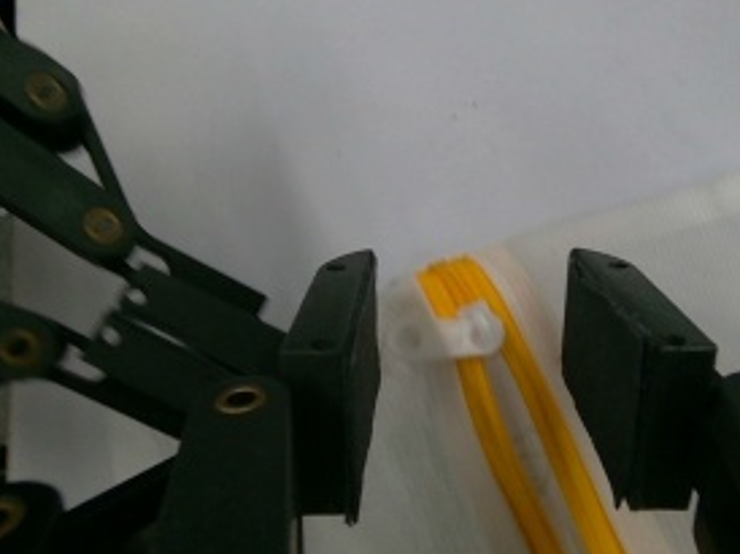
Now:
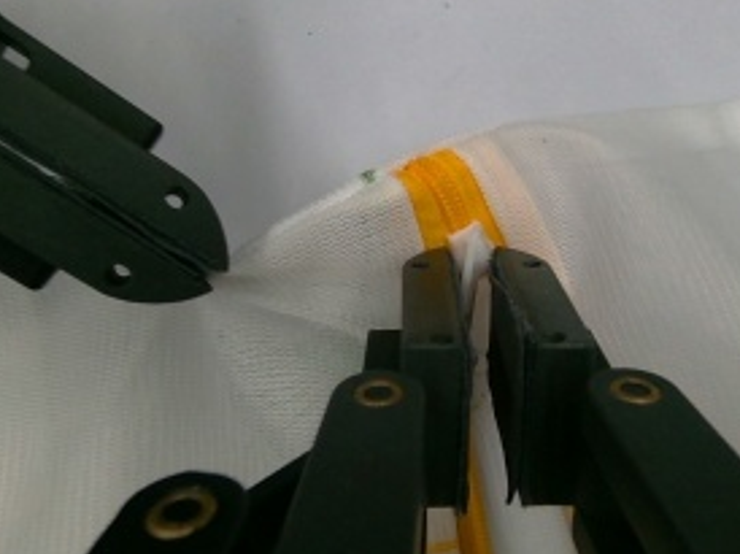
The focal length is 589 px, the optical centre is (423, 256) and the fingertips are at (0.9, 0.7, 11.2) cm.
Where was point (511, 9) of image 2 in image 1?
[512, 113]
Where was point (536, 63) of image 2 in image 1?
[541, 159]
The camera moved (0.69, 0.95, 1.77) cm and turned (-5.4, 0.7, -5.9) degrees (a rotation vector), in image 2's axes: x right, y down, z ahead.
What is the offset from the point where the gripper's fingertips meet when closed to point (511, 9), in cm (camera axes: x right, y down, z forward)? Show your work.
In image 1: (512, 113)
Lens distortion: small
With the camera's turn undone = (512, 113) rotated by (5.4, -0.7, 5.9) degrees = (524, 63)
Disparity in y = 63 − 9 = 54 px
Pixels from centre = 63 − 256 = -193 px
Depth = (focal length × move down − pixels from centre × move ahead) ÷ disparity = (589 × 0.95 − (-193) × 1.77) ÷ 54 = (559.55 − (-341.61)) ÷ 54 = 901.16 ÷ 54 = 16.7 cm
Right of the camera = (x − centre x) × depth ÷ focal length = (511 − 423) × 16.7 ÷ 589 = 2.5 cm
Down from the camera = (y − centre y) × depth ÷ focal length = (9 − 256) × 16.7 ÷ 589 = -7.0 cm
Offset = (right, down, depth) − fingertips = (2.5, -7.0, 16.7) − (0.9, 0.7, 11.2) = (1.6, -7.7, 5.5) cm
Between the fingers? no
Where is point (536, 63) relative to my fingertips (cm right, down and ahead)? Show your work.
In image 1: (541, 159)
Lens distortion: small
With the camera's turn undone = (541, 159) rotated by (5.4, -0.7, 5.9) degrees = (548, 114)
Disparity in y = 114 − 63 = 51 px
Pixels from centre = 114 − 256 = -142 px
Depth = (focal length × move down − pixels from centre × move ahead) ÷ disparity = (589 × 0.95 − (-142) × 1.77) ÷ 51 = (559.55 − (-251.34)) ÷ 51 = 810.89 ÷ 51 = 15.9 cm
Right of the camera = (x − centre x) × depth ÷ focal length = (536 − 423) × 15.9 ÷ 589 = 3.1 cm
Down from the camera = (y − centre y) × depth ÷ focal length = (63 − 256) × 15.9 ÷ 589 = -5.2 cm
Offset = (right, down, depth) − fingertips = (3.1, -5.2, 15.9) − (0.9, 0.7, 11.2) = (2.2, -5.9, 4.7) cm
Between the fingers? no
